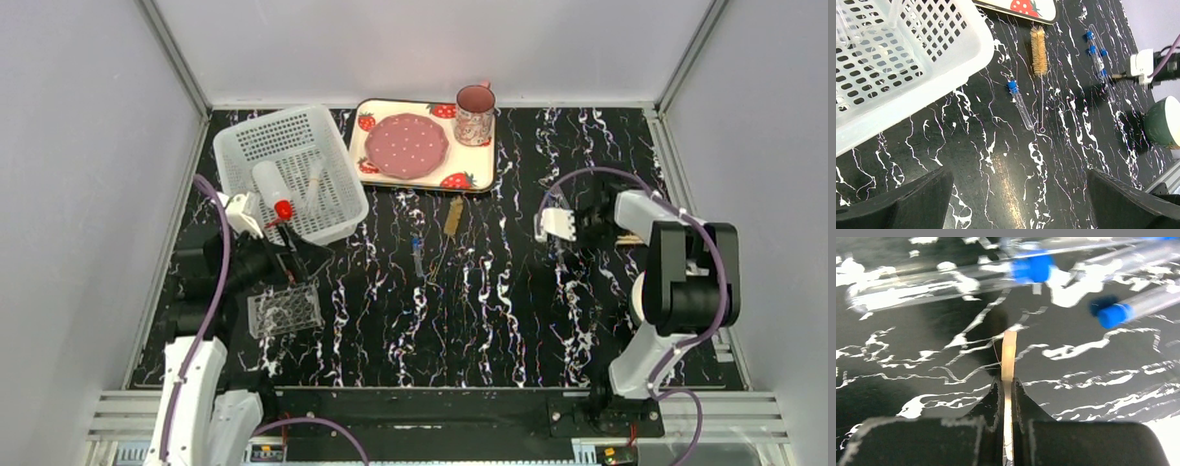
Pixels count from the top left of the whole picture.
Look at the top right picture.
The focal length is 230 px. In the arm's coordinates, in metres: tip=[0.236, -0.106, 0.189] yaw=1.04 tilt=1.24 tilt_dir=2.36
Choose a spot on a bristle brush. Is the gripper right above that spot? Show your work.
Bristle brush: at (1038, 43)
Spot straight below the gripper: (938, 190)
Offset right in the image ≈ 0.144 m
Offset up in the image ≈ 0.280 m
Image right, in the arm's axes = (cos(yaw), sin(yaw)) = (cos(1.04), sin(1.04)) = (0.506, 0.862)
Image up, in the arm's axes = (-sin(yaw), cos(yaw)) = (-0.862, 0.506)
Move = offset right * image right + offset up * image up = 0.144 * (0.506, 0.862) + 0.280 * (-0.862, 0.506) = (-0.168, 0.266) m
Goal = tip + move = (0.236, -0.106) + (-0.168, 0.266) = (0.068, 0.160) m
Distance to move = sqrt((-0.168)^2 + 0.266^2) = 0.315 m
Lined up (within 0.02 m)? 0.315 >= 0.02, so no
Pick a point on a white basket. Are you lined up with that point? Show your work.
White basket: at (953, 52)
Spot straight below the gripper: (938, 190)
Offset right in the image ≈ -0.021 m, after correcting for the viewing angle (in raw pixels, the point is right of the landing spot)
Offset up in the image ≈ 0.158 m
Image right, in the arm's axes = (cos(yaw), sin(yaw)) = (cos(1.04), sin(1.04)) = (0.506, 0.862)
Image up, in the arm's axes = (-sin(yaw), cos(yaw)) = (-0.862, 0.506)
Move = offset right * image right + offset up * image up = -0.021 * (0.506, 0.862) + 0.158 * (-0.862, 0.506) = (-0.147, 0.062) m
Goal = tip + move = (0.236, -0.106) + (-0.147, 0.062) = (0.089, -0.044) m
Distance to move = sqrt((-0.147)^2 + 0.062^2) = 0.160 m
Lined up (within 0.02 m)? 0.160 >= 0.02, so no
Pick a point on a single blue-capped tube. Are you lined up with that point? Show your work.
Single blue-capped tube: at (1022, 108)
Spot straight below the gripper: (938, 190)
Offset right in the image ≈ 0.125 m
Offset up in the image ≈ 0.147 m
Image right, in the arm's axes = (cos(yaw), sin(yaw)) = (cos(1.04), sin(1.04)) = (0.506, 0.862)
Image up, in the arm's axes = (-sin(yaw), cos(yaw)) = (-0.862, 0.506)
Move = offset right * image right + offset up * image up = 0.125 * (0.506, 0.862) + 0.147 * (-0.862, 0.506) = (-0.063, 0.182) m
Goal = tip + move = (0.236, -0.106) + (-0.063, 0.182) = (0.173, 0.076) m
Distance to move = sqrt((-0.063)^2 + 0.182^2) = 0.193 m
Lined up (within 0.02 m)? 0.193 >= 0.02, so no
